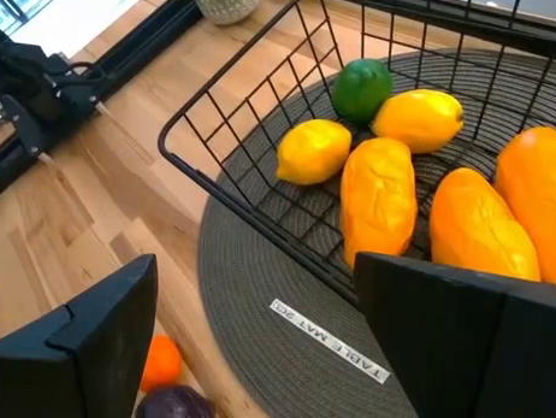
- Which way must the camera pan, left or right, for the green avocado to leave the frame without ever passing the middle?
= left
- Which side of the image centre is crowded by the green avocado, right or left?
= right
